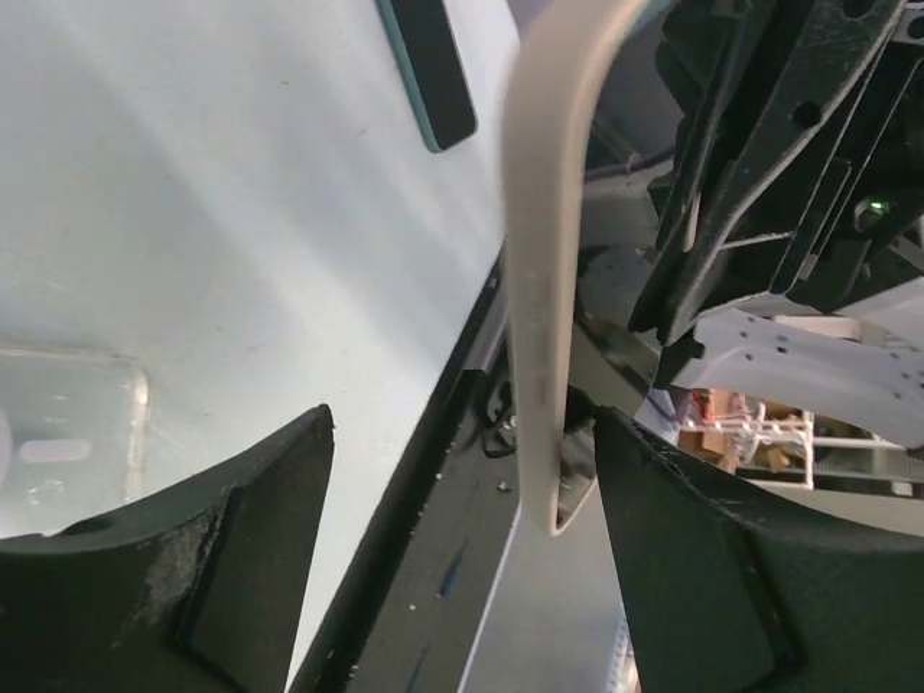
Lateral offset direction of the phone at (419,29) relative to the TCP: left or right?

left

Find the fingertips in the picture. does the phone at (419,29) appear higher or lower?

Higher

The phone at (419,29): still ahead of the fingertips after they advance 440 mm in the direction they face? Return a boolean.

False

